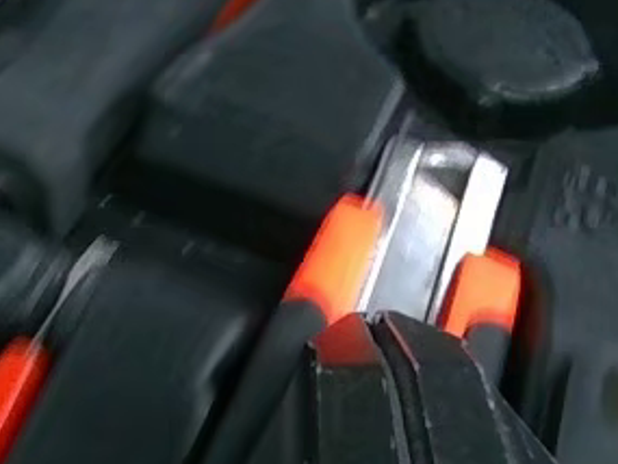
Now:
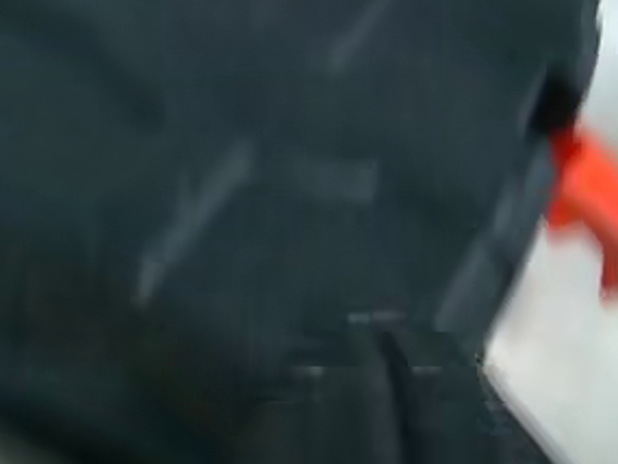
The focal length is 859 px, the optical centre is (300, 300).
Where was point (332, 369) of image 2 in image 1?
on the gripper
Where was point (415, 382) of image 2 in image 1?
on the gripper
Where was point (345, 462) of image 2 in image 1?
on the gripper
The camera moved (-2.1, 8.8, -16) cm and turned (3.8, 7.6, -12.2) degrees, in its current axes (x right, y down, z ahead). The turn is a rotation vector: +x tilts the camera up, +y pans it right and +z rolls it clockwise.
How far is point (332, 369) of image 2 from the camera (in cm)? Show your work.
In image 1: it moves with the camera, so can't triangulate
Estimated depth ≈ 7.7 cm
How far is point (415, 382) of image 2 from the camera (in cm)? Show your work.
In image 1: it moves with the camera, so can't triangulate
Estimated depth ≈ 7.5 cm
